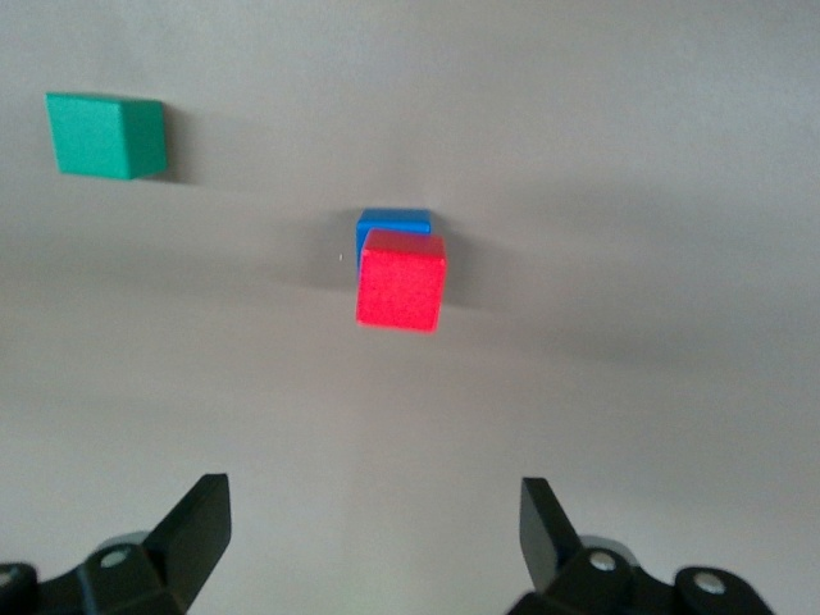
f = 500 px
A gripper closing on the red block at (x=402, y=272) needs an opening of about 2.0 in.
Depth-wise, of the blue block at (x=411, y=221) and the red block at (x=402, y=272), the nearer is the red block.
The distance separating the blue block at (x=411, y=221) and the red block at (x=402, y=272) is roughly 2.5 in.
